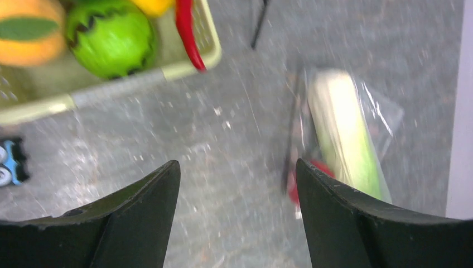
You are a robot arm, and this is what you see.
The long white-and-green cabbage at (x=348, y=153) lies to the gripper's right.
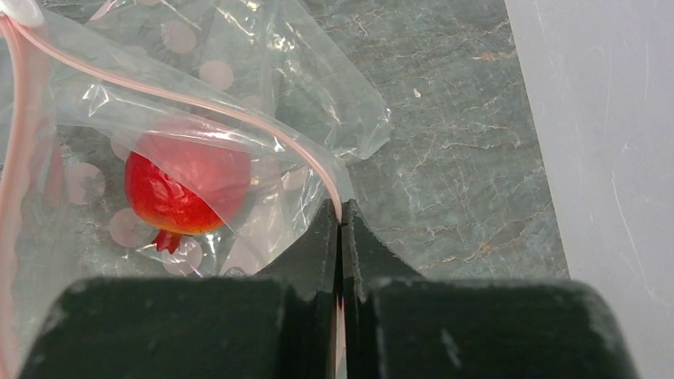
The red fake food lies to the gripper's left.
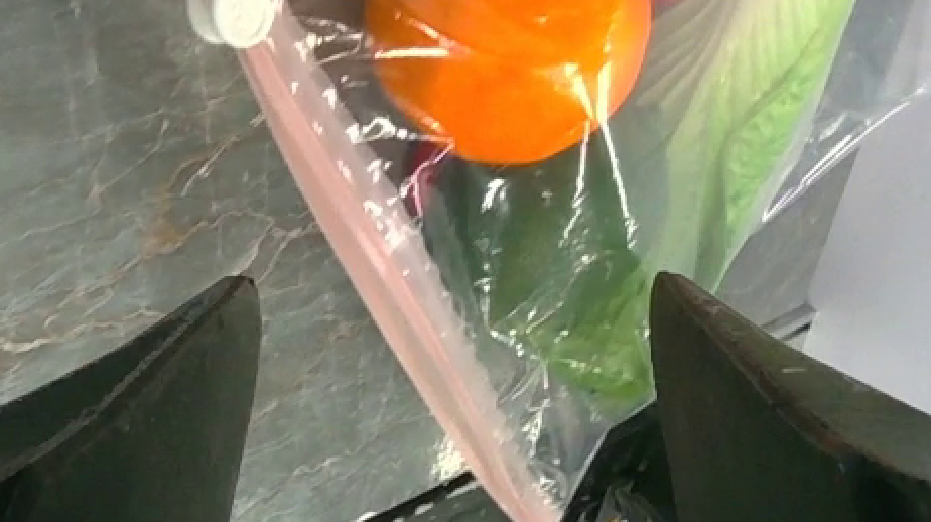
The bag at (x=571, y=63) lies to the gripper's right.
